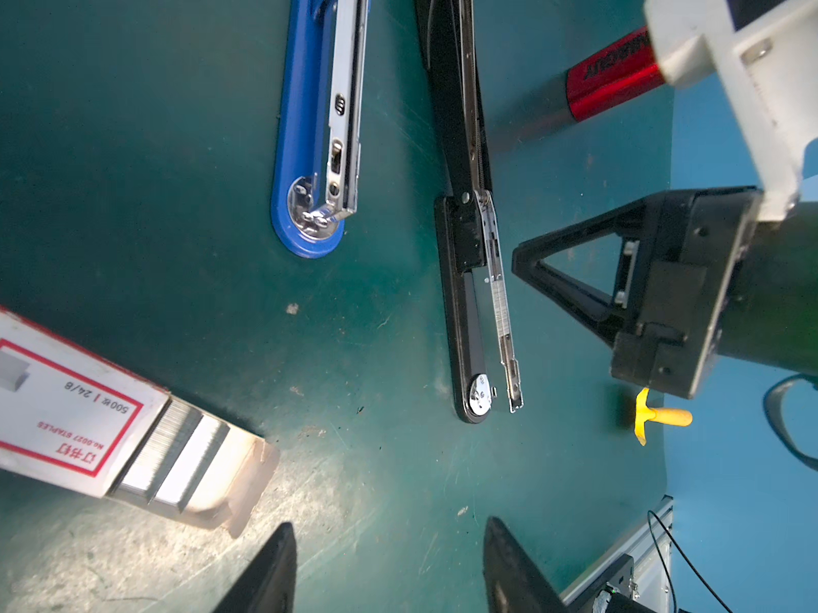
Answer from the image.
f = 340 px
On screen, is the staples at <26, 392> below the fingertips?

no

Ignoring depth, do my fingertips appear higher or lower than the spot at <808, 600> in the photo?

higher

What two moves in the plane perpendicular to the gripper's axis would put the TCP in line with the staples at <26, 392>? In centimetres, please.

left by 11.3, up by 2.4

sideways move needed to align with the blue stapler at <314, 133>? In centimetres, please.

left by 3.3

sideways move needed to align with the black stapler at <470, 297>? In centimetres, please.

right by 6.0

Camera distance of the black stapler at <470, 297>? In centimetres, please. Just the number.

24.1

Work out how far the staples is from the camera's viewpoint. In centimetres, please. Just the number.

10.8

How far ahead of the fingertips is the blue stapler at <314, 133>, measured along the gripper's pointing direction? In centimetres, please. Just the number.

12.5

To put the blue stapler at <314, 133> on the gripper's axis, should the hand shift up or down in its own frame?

up

